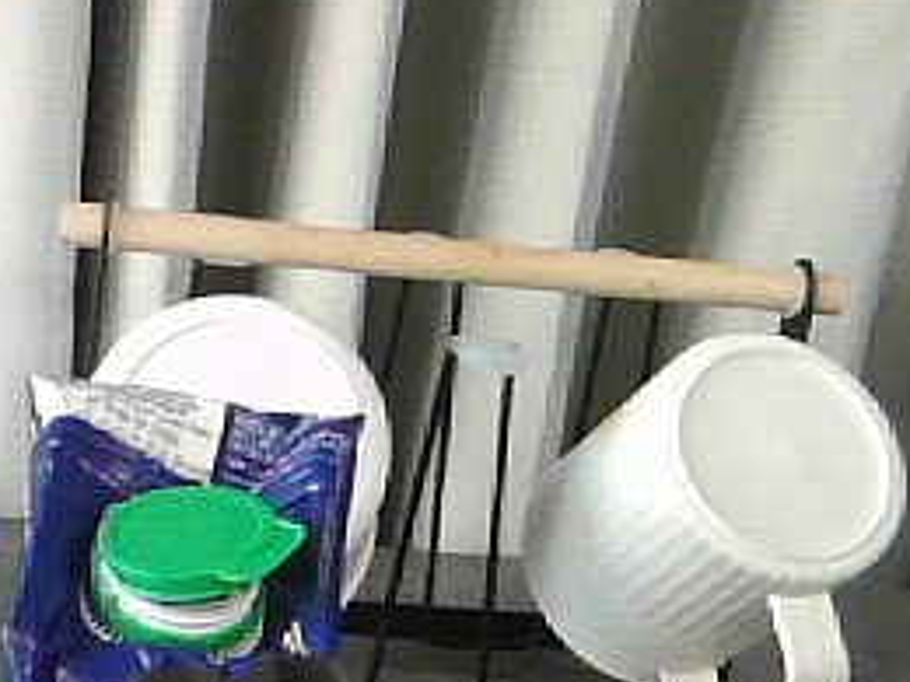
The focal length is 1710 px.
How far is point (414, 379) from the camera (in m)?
0.67
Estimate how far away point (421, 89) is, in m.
0.68
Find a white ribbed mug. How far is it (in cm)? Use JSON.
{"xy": [740, 487], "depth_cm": 46.9}
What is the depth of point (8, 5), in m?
0.63
